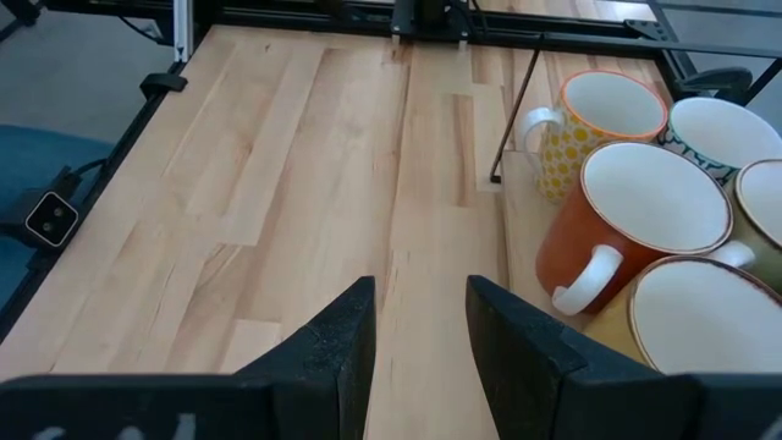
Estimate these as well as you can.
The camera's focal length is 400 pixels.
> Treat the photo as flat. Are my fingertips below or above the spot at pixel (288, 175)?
Below
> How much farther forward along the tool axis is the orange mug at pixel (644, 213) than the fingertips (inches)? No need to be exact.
Around 6in
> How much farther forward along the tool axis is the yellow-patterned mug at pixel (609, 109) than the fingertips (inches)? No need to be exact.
Around 11in
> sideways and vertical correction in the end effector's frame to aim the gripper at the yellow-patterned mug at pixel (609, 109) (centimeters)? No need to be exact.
19cm to the right and 3cm up
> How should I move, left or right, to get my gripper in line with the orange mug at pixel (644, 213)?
Right
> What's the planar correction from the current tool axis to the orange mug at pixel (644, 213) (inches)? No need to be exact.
6in to the right and 1in down
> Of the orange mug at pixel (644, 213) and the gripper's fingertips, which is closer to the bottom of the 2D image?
The gripper's fingertips
